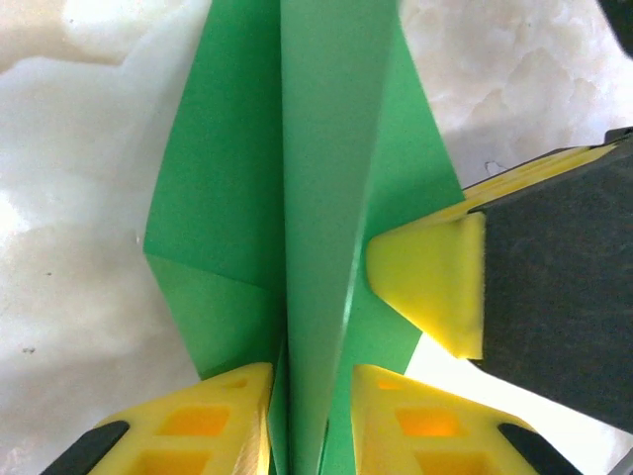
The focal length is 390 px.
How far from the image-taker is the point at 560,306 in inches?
2.96

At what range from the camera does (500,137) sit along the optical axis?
0.508ft

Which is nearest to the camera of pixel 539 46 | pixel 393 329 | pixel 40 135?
pixel 40 135

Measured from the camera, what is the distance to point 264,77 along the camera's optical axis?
10.0 centimetres

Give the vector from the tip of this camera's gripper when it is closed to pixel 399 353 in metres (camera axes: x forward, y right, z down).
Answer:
(0.019, 0.025, -0.002)

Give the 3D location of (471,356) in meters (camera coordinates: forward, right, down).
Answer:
(0.083, 0.035, 0.025)

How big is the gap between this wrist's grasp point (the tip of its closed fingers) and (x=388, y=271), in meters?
0.033

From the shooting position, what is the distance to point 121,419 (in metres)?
0.066

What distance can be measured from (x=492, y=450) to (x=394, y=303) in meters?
0.045

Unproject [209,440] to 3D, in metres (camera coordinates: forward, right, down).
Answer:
(0.060, -0.016, 0.031)

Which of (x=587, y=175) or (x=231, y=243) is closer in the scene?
(x=587, y=175)

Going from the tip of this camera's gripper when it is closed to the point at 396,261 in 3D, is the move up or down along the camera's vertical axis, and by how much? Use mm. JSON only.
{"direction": "up", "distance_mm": 29}

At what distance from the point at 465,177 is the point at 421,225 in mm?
67

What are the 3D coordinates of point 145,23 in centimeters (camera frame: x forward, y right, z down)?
(8.9, -3.8, -5.0)

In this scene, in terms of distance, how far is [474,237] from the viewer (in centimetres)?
8.0

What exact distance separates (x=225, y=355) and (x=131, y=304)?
2.7cm

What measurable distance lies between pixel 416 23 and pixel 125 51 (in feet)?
0.298

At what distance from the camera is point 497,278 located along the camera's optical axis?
79 mm

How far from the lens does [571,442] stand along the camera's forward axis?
0.717 ft

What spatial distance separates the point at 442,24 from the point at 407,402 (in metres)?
0.123

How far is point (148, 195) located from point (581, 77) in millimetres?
194

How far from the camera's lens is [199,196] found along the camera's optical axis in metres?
0.095

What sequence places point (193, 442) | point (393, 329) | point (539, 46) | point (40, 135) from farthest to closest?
point (539, 46)
point (393, 329)
point (40, 135)
point (193, 442)

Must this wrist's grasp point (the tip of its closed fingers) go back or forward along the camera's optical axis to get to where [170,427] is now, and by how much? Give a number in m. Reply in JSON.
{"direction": "back", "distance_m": 0.026}

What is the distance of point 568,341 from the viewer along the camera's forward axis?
7.6cm

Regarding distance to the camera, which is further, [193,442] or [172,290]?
[172,290]
